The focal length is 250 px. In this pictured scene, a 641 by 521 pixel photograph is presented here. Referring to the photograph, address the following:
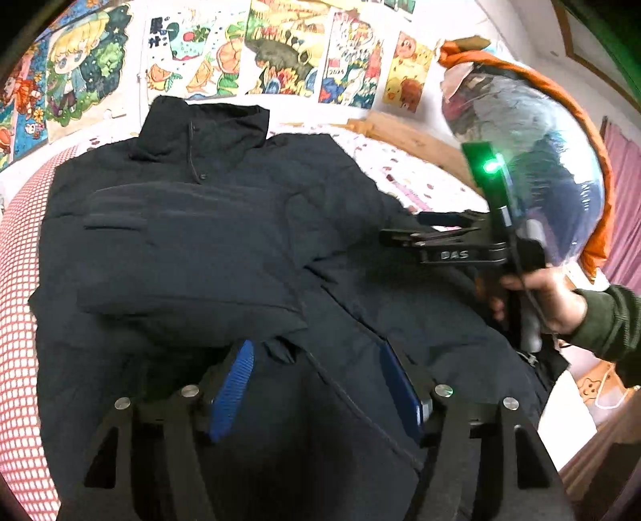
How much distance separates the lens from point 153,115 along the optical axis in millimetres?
251

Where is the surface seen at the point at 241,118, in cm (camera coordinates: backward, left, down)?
(-35.5, 13.2, -28.0)

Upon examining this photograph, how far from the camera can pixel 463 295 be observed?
0.748 feet

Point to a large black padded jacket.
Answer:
(224, 249)

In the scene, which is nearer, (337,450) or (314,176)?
(337,450)

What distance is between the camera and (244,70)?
481mm

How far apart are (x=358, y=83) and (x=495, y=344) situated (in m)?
0.914

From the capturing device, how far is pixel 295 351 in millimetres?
170

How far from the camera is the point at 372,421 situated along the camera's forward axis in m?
0.131

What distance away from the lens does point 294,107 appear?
0.652 m

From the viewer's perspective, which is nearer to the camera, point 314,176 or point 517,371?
point 517,371

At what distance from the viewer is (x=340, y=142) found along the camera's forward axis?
19.92 inches

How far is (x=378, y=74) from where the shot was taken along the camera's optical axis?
684mm

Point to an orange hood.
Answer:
(541, 132)

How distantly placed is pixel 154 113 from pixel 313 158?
0.282 meters

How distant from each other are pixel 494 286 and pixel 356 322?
129mm

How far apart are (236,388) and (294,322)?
0.313 ft

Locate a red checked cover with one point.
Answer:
(16,321)

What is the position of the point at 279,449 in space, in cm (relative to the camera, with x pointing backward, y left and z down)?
(-11.4, 2.1, 9.6)
